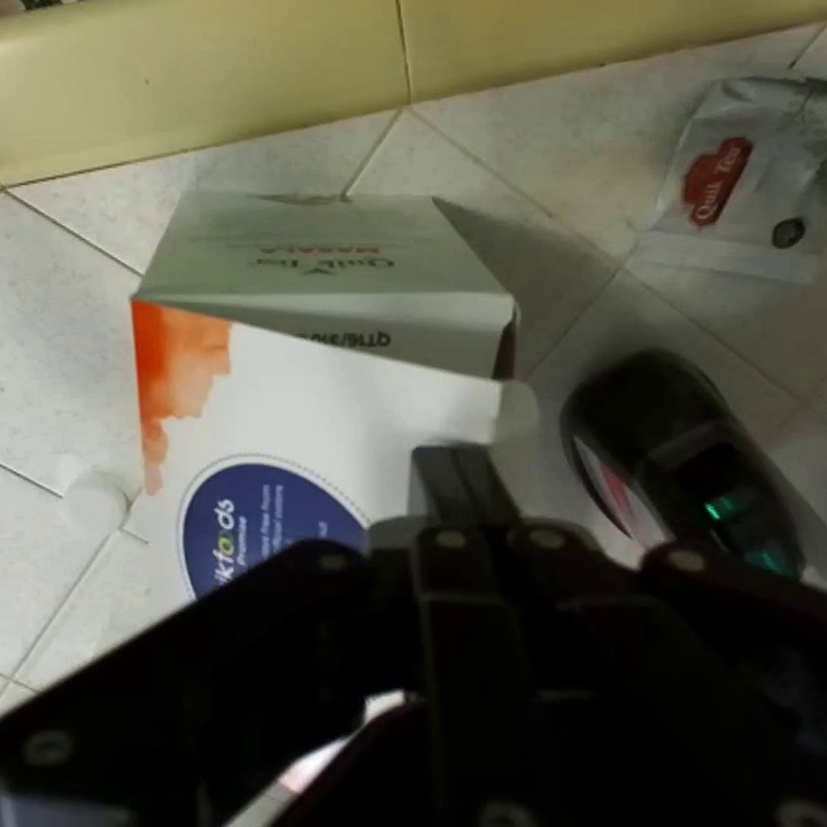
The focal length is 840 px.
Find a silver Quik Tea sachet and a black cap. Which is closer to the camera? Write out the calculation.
Silver Quik Tea sachet: at (756, 183), depth ≈ 31.5 cm
Black cap: at (675, 448), depth ≈ 28.6 cm
Comparison: 28.6 < 31.5
Closer: black cap
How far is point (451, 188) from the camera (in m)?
0.321
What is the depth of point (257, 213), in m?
0.284
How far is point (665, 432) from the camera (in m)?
0.292
